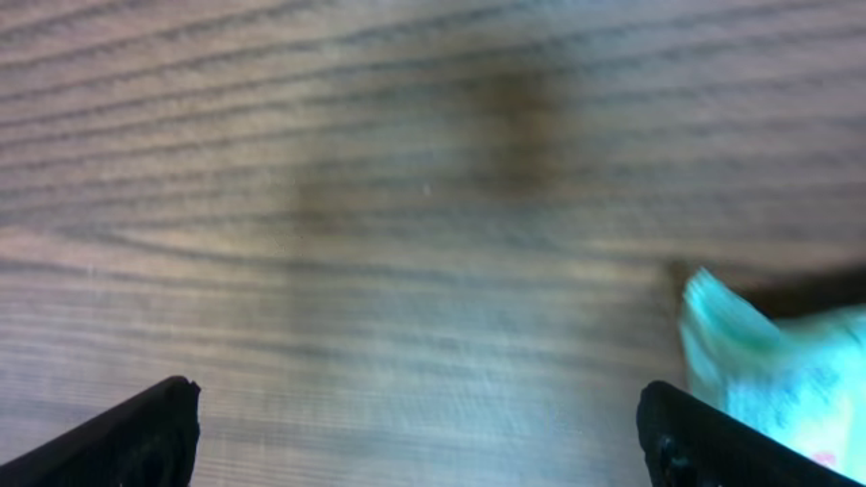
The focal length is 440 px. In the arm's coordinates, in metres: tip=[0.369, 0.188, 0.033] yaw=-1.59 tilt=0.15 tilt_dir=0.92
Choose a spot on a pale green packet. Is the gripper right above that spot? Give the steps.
Pale green packet: pixel (777, 372)
Spot straight below the gripper: (445, 314)
Offset right in the image ~ 0.076 m
Offset up in the image ~ 0.004 m
Image right, in the arm's axes = (cos(yaw), sin(yaw)) = (cos(-1.59), sin(-1.59)) = (-0.019, -1.000)
Image up, in the arm's axes = (-sin(yaw), cos(yaw)) = (1.000, -0.019)
Move = offset right * image right + offset up * image up = 0.076 * (-0.019, -1.000) + 0.004 * (1.000, -0.019) = (0.003, -0.076) m
Target = tip + move = (0.369, 0.188) + (0.003, -0.076) = (0.372, 0.112) m
Length of the move = sqrt(0.003**2 + (-0.076)**2) = 0.076 m
Lined up (within 0.02 m)? 0.076 >= 0.02, so no
